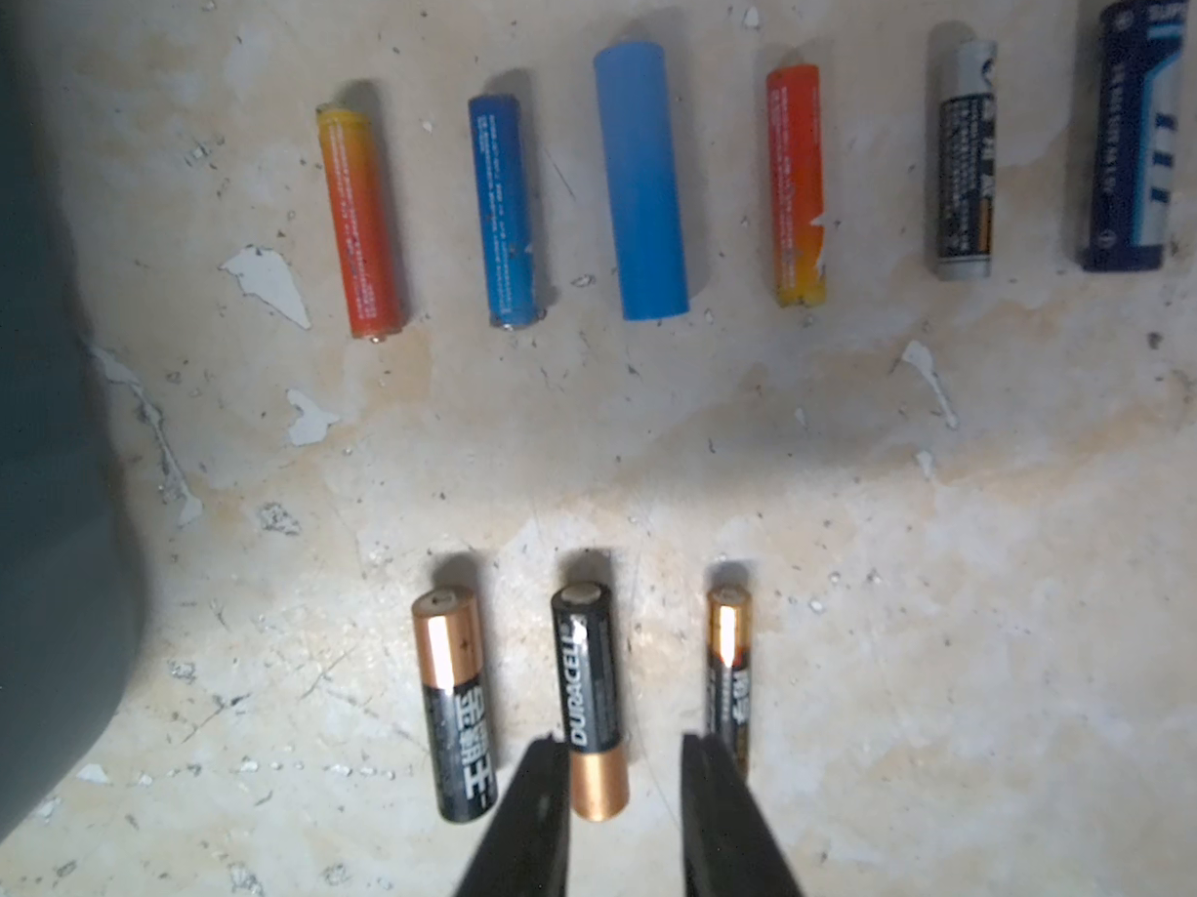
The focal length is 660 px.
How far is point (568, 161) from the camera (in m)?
0.137
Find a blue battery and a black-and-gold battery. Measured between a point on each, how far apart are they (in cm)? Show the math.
Blue battery: pixel (1139, 26), depth ≈ 12.1 cm
Black-and-gold battery: pixel (580, 603), depth ≈ 14.1 cm
Gap across the image ≈ 14.8 cm
Depth gap = 14.1 - 12.1 = 2.0 cm
Straight-line distance = √(gap across the image² + depth gap²) = √(14.8² + 2.0²) = 14.9 cm
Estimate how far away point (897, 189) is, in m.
0.137
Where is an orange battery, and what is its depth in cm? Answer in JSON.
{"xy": [346, 136], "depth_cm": 12.7}
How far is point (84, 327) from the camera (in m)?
0.144
